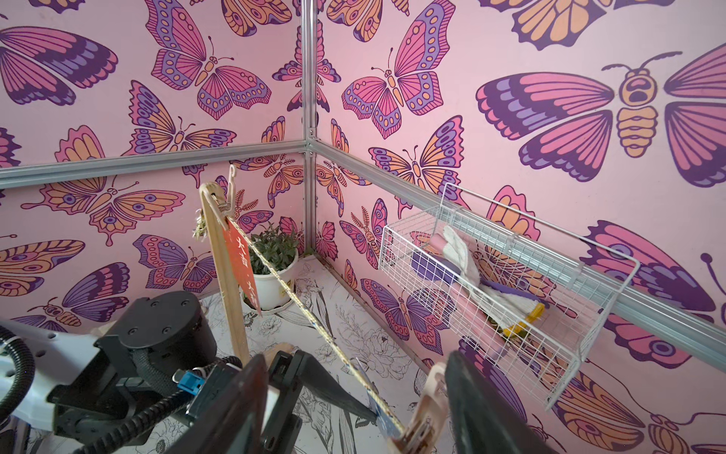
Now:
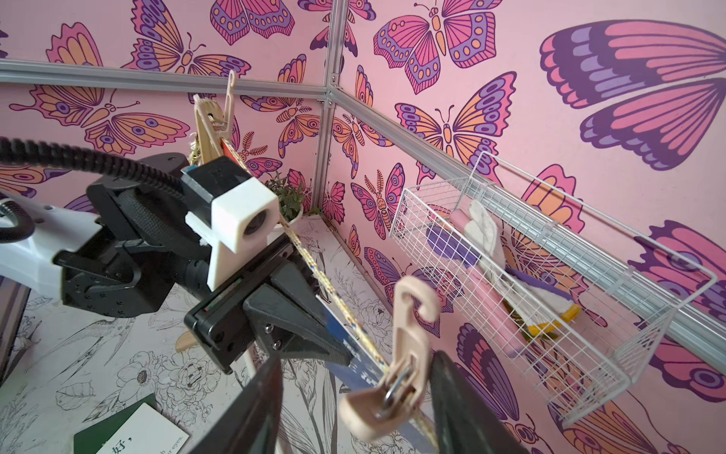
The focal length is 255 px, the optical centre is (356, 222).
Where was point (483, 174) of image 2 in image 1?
[452, 200]
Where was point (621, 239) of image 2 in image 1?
[570, 240]
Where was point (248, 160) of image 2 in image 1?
[242, 216]
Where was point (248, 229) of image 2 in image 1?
moved
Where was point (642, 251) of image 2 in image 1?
[588, 248]
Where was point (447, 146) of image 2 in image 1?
[418, 180]
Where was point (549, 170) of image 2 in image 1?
[503, 191]
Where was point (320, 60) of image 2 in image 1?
[297, 118]
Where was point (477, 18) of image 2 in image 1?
[423, 76]
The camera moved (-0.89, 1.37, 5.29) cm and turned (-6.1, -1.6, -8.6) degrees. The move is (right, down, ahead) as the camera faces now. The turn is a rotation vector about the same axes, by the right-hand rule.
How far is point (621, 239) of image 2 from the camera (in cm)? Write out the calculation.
In image 1: (570, 240)
Lens distortion: small
With the camera's turn undone = (570, 240) rotated by (6.1, 1.6, 8.6) degrees = (577, 246)
Shift in x = 577 - 621 = -44 px
Pixels from centre = 577 - 356 = 221 px
Depth = (focal length * move right - pixels from centre * move ahead) / shift = (255 * (-0.89) - 221 * 5.29) / (-44) = (-226.95 - 1169.09) / (-44) = -1396.04 / (-44) = 31.7 cm
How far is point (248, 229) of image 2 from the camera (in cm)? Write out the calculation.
In image 1: it moved, so can't triangulate
Estimated depth ~ 14.0 cm
